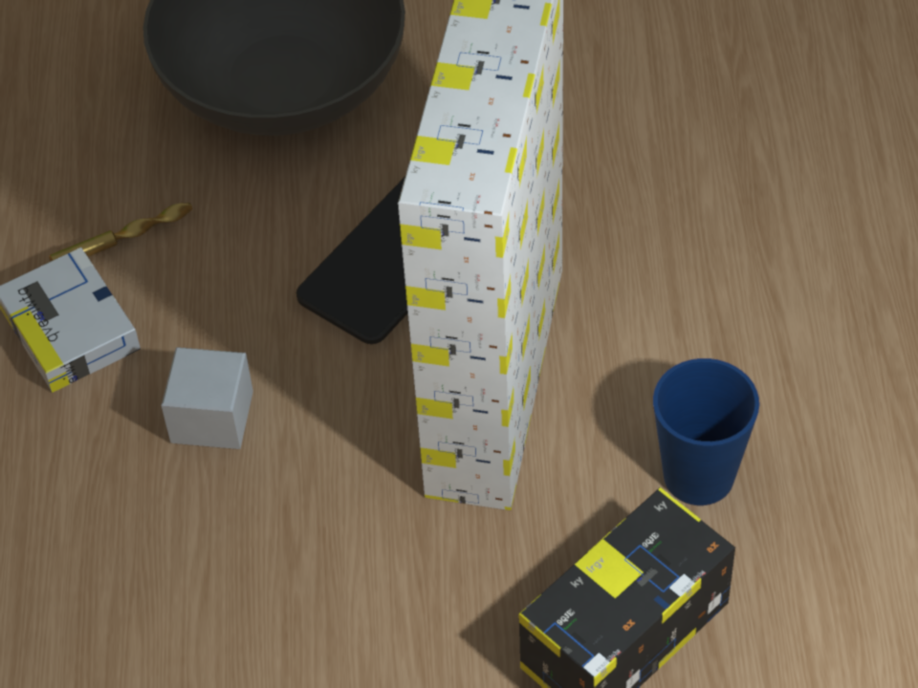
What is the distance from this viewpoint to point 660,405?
4.748ft

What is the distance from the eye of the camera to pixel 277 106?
5.606ft

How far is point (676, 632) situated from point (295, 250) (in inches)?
16.80

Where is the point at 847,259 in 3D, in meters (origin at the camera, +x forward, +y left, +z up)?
(1.607, -0.282, 0.061)

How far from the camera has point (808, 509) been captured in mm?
1485

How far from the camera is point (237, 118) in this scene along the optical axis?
5.340 feet

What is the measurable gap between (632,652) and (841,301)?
0.36 meters

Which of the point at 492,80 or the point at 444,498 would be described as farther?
the point at 444,498

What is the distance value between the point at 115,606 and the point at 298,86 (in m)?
0.47

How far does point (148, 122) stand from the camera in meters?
1.71

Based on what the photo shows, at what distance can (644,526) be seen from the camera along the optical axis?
55.00 inches

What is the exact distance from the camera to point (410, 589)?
146.0 centimetres

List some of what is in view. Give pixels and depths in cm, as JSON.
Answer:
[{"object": "box", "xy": [67, 319], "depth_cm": 156.9}]

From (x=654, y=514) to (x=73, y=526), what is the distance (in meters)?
0.40

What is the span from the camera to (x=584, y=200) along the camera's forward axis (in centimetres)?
164.9

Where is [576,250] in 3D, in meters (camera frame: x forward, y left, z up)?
(1.621, -0.086, 0.068)

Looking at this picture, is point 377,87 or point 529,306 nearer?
point 529,306
